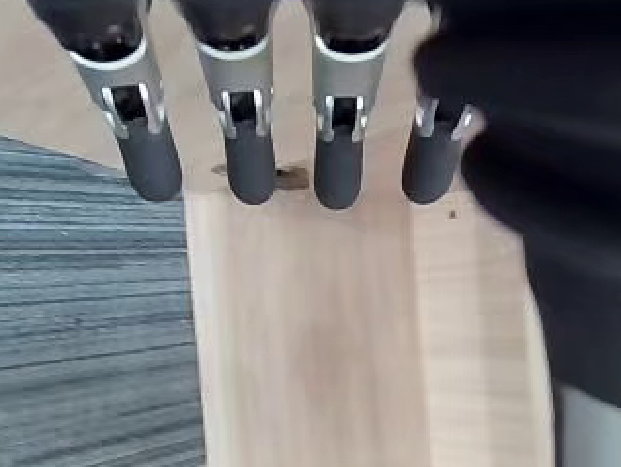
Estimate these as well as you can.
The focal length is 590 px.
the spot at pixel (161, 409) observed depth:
67.0 cm
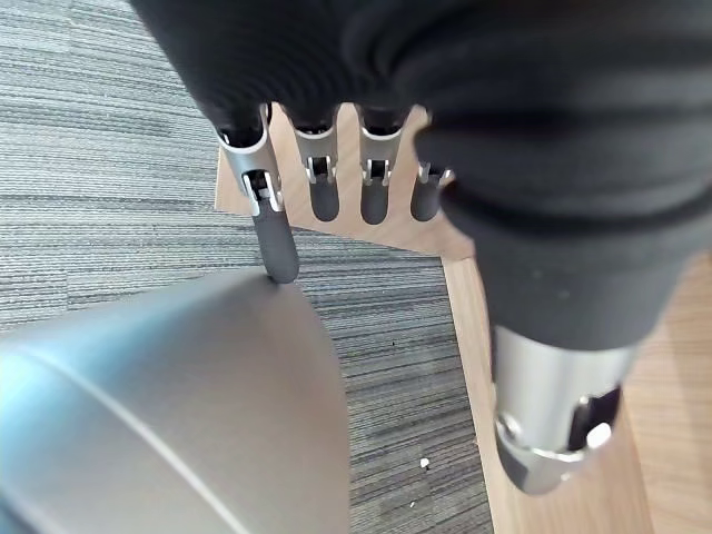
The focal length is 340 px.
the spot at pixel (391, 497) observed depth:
52.1 cm
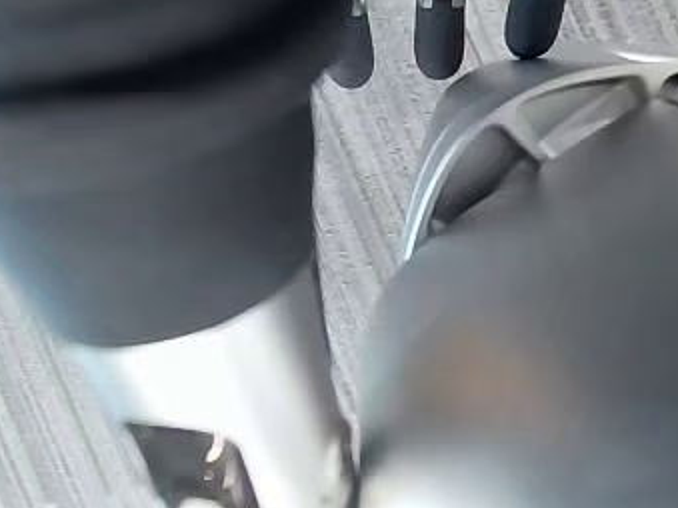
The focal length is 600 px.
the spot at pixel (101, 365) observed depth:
5.6 cm
